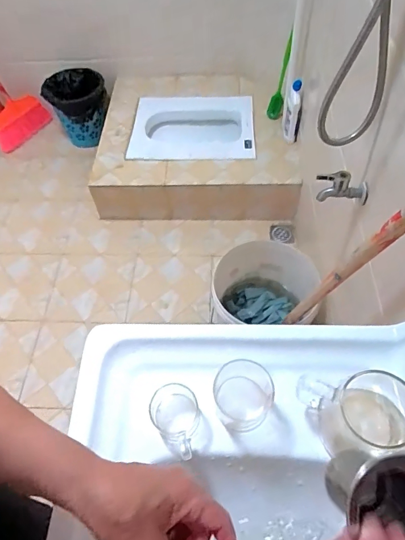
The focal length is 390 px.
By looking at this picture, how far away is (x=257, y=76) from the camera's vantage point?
5.800 ft

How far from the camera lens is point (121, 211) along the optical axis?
169.6cm

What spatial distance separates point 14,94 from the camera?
219.7 centimetres

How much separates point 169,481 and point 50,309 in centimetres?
132.1

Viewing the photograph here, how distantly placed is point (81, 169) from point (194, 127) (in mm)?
600

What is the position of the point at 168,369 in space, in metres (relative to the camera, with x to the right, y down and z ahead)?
(-0.043, 0.128, 0.499)

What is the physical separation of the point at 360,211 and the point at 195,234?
0.890 meters

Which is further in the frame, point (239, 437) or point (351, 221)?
point (351, 221)

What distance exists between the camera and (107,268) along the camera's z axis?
1563 millimetres

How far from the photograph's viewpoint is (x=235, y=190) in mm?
1536

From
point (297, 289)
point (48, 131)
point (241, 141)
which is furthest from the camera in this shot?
point (48, 131)

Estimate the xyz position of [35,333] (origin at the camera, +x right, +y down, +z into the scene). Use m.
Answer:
(-0.626, 0.238, 1.462)

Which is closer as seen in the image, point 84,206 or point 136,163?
point 136,163

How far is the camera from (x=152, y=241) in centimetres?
165.2

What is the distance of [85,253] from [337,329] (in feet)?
4.357

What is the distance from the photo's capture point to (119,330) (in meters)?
0.511

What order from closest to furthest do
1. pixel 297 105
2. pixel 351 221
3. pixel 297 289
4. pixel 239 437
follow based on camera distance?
pixel 239 437 < pixel 351 221 < pixel 297 289 < pixel 297 105

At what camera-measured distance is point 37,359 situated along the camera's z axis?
4.626 ft

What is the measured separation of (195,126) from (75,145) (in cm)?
64.6

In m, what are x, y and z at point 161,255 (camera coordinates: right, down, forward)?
(-0.169, -0.060, 1.620)

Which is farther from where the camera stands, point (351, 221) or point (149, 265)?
point (149, 265)

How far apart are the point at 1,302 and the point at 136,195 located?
2.185ft

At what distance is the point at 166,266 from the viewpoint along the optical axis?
1.599 metres
